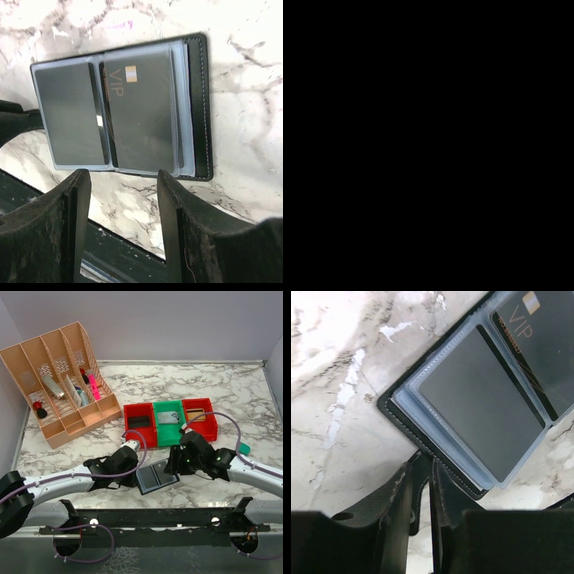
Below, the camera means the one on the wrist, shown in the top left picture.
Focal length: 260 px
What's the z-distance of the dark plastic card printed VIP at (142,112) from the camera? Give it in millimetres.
189 mm.
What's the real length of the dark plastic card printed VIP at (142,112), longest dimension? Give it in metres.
0.087 m.
